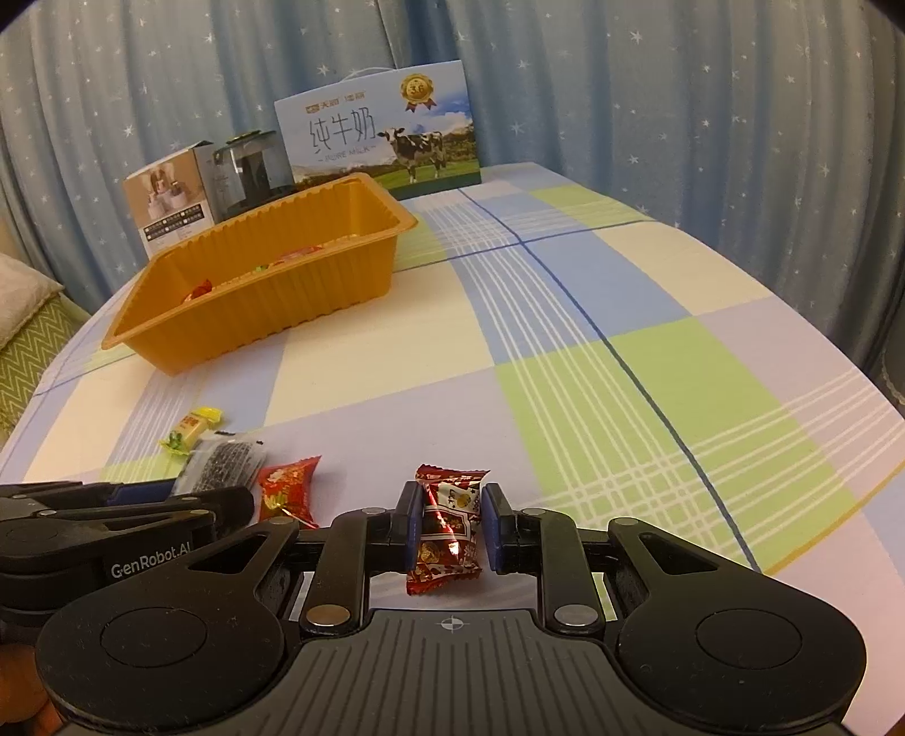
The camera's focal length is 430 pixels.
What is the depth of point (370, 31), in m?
0.527
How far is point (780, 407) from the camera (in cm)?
18.3
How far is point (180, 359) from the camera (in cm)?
30.0
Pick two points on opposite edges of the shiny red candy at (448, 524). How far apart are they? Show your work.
Physical span ≈ 4.0 cm
Edge pixels: (443, 585), (453, 469)
Apparent span = √((453 − 443)² + (585 − 469)²) = 116 px
